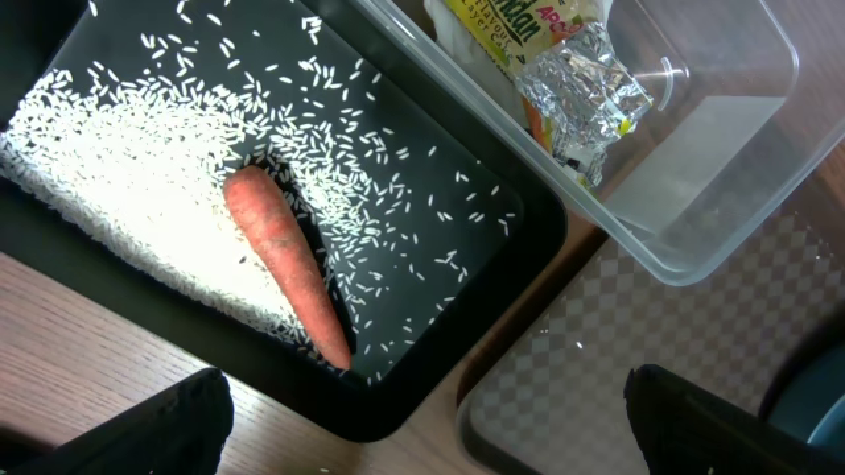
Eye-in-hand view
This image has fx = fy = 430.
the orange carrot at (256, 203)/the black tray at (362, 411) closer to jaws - the orange carrot
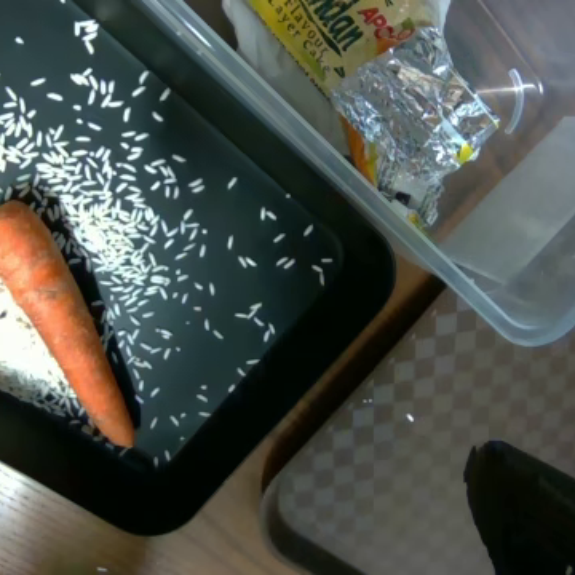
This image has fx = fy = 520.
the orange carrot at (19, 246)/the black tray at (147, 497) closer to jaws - the orange carrot
